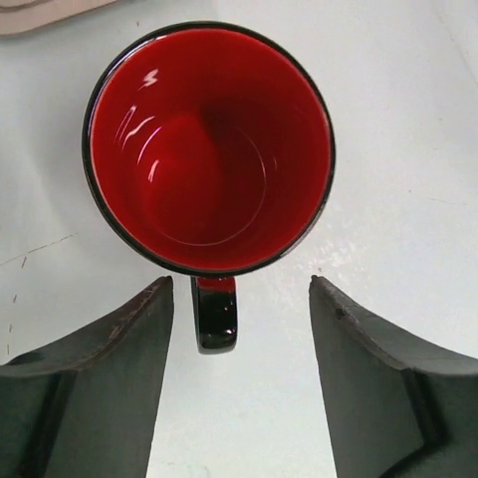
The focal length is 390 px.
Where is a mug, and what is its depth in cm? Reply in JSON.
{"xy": [213, 149], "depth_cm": 19.9}
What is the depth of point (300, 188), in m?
0.157
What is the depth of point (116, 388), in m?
0.081
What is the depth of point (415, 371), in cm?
6.2
